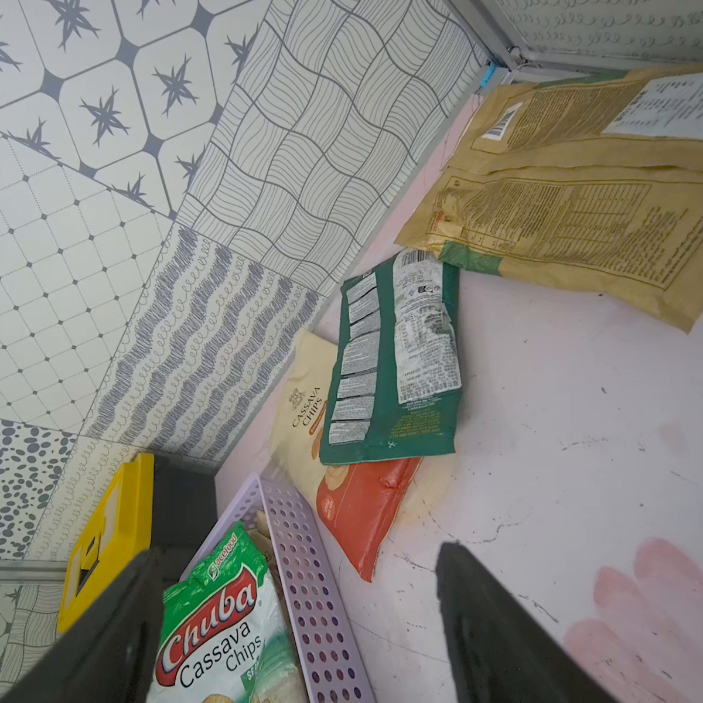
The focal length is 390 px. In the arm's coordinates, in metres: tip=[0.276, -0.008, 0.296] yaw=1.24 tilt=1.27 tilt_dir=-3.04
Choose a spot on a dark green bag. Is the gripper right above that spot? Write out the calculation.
Dark green bag: at (397, 350)
Going straight down, the gripper lands at: (685, 607)
Error right in the image: about -0.152 m
Error up in the image: about 0.237 m
Image right, in the arm's axes = (cos(yaw), sin(yaw)) = (cos(1.24), sin(1.24)) = (0.325, 0.946)
Image up, in the arm's axes = (-sin(yaw), cos(yaw)) = (-0.946, 0.325)
Move = error right * image right + error up * image up = -0.152 * (0.325, 0.946) + 0.237 * (-0.946, 0.325) = (-0.274, -0.067) m
Goal = tip + move = (0.276, -0.008) + (-0.274, -0.067) = (0.002, -0.075) m
Distance to move = sqrt((-0.274)^2 + (-0.067)^2) = 0.282 m
Lined up (within 0.02 m)? 0.282 >= 0.02, so no
